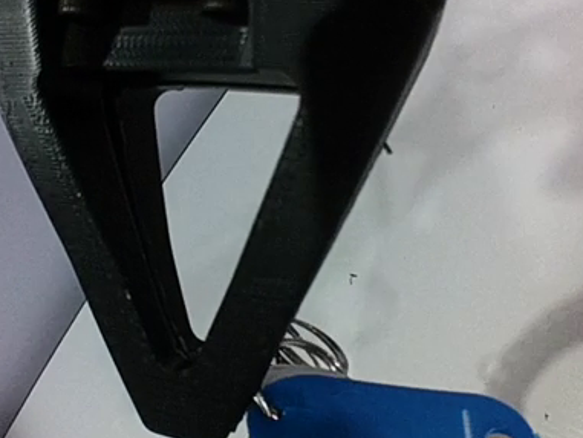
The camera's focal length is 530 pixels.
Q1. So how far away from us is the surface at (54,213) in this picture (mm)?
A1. about 78 mm

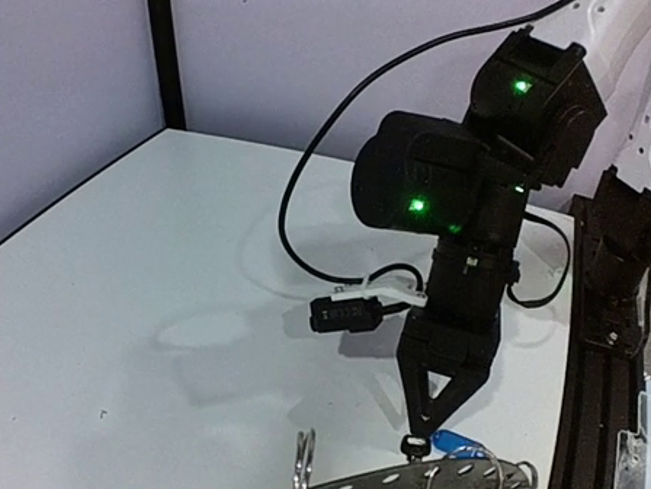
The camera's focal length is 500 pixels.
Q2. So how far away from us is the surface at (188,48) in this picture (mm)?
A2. about 825 mm

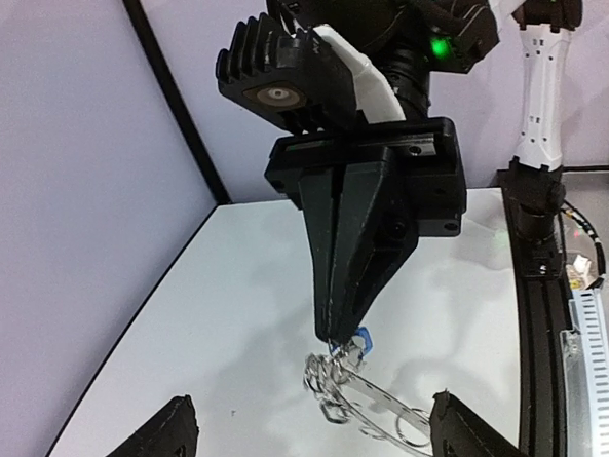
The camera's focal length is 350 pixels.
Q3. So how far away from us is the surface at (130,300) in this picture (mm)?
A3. about 699 mm

